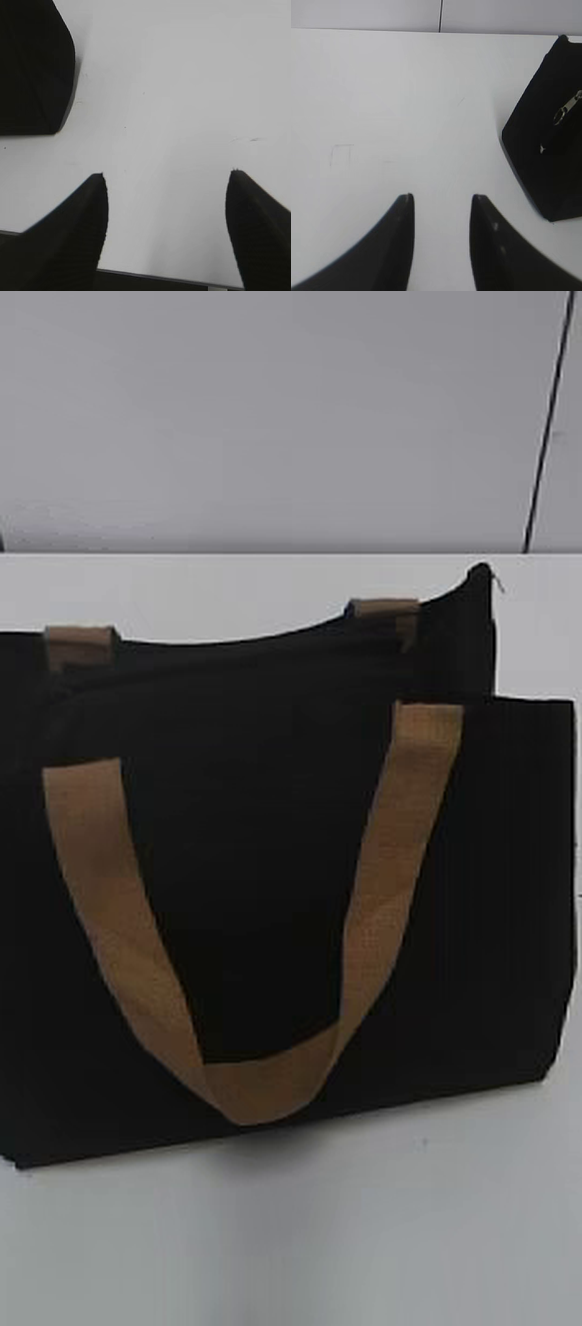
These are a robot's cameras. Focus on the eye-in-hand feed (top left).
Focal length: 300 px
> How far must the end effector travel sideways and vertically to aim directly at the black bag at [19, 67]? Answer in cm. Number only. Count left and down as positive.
[15.7, -0.5]
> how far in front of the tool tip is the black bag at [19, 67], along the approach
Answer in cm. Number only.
22.9
